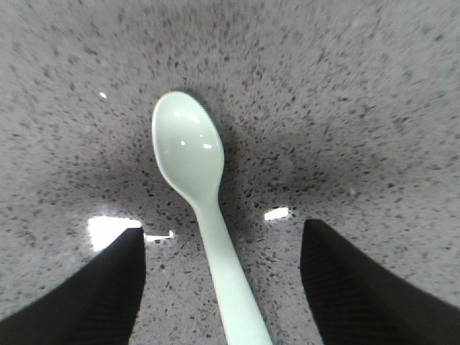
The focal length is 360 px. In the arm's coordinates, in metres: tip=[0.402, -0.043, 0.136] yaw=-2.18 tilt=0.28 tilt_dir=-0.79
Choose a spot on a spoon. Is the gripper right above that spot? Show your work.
Spoon: pixel (190, 154)
Spot straight below the gripper: (213, 205)
Offset right in the picture ≈ -0.011 m
Offset up in the picture ≈ 0.026 m
Picture right, in the arm's axes = (cos(yaw), sin(yaw)) = (cos(-2.18), sin(-2.18)) = (-0.572, -0.820)
Picture up, in the arm's axes = (-sin(yaw), cos(yaw)) = (0.820, -0.572)
Move = offset right × picture right + offset up × picture up = -0.011 × (-0.572, -0.820) + 0.026 × (0.820, -0.572) = (0.028, -0.006) m
New position = tip + move = (0.402, -0.043) + (0.028, -0.006) = (0.430, -0.049) m
Distance to move = √(0.028² + (-0.006)²) = 0.029 m
Lined up (within 0.02 m)? 0.029 ≥ 0.02, so no
